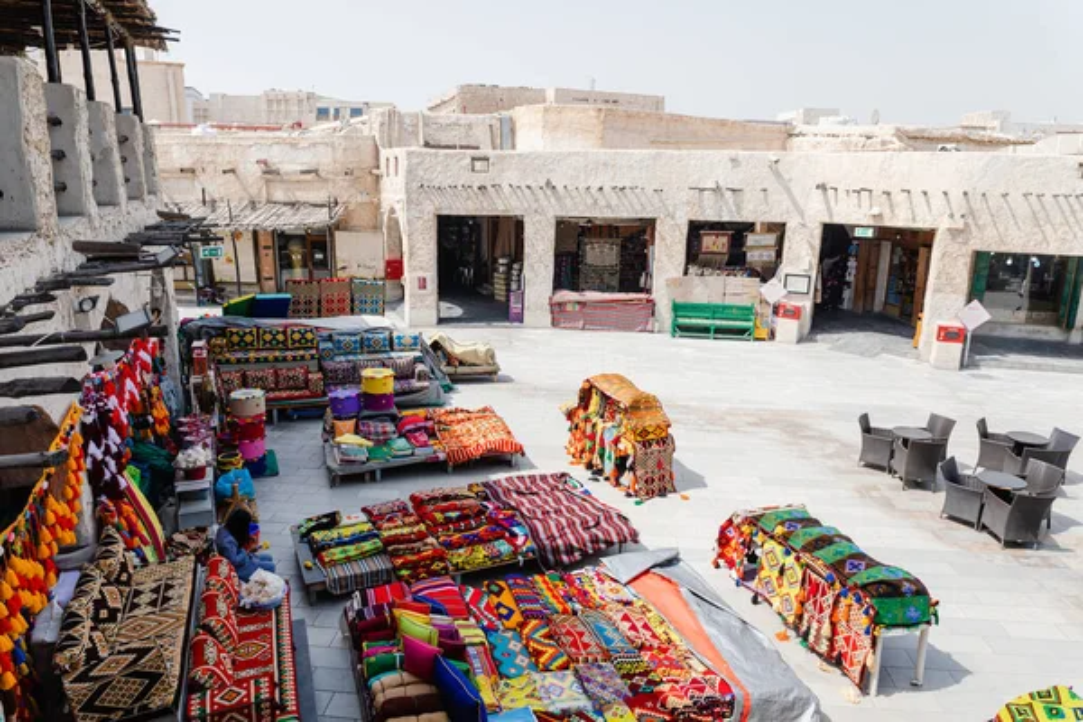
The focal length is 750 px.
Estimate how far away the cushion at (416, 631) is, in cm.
586.7
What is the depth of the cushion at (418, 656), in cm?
560.9
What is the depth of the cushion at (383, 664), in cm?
577.3
